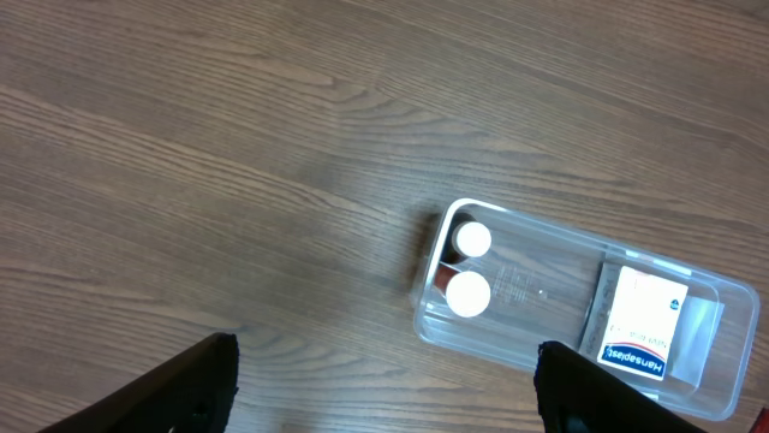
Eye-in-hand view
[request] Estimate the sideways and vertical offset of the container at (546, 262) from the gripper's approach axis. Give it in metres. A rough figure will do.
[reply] Right: 0.18 metres; down: 0.17 metres.
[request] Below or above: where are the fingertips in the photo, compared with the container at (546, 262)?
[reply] Below.
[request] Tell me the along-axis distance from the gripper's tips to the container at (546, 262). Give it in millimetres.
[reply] 311 millimetres.
